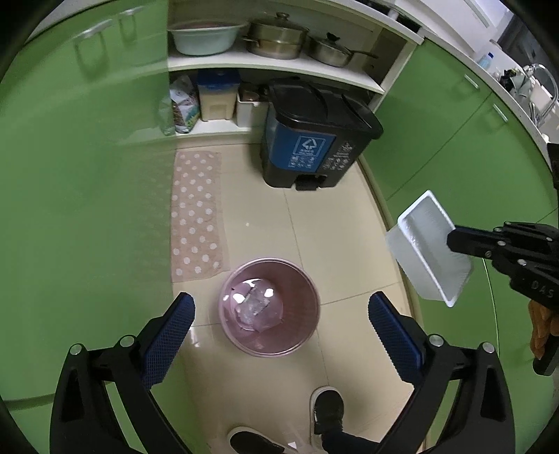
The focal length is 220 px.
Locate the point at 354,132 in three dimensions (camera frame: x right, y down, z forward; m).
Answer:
(0.241, -0.341, 0.621)

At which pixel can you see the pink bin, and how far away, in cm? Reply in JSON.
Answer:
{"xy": [271, 307], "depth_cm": 59.5}

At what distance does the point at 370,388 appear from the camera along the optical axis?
0.627 meters

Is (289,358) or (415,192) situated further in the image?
(415,192)

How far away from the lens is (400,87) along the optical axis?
654 mm

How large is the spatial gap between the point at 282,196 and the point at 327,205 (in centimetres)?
20.4

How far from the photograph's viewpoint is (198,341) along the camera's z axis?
59.5 cm

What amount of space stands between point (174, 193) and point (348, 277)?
0.769 m

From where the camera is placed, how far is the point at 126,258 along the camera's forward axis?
0.291 metres

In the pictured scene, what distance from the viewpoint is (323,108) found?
61.0 cm

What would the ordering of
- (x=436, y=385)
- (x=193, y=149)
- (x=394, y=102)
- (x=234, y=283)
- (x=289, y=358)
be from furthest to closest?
(x=193, y=149) → (x=394, y=102) → (x=289, y=358) → (x=234, y=283) → (x=436, y=385)

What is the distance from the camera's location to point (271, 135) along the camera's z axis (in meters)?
0.705

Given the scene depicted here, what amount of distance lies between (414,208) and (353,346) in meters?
0.717

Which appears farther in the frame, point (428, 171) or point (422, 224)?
point (428, 171)

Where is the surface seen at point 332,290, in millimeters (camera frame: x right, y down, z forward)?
(190, 201, 768)

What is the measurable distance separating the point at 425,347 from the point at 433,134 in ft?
2.724

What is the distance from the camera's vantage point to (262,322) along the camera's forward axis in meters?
0.574

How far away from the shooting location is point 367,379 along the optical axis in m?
0.643
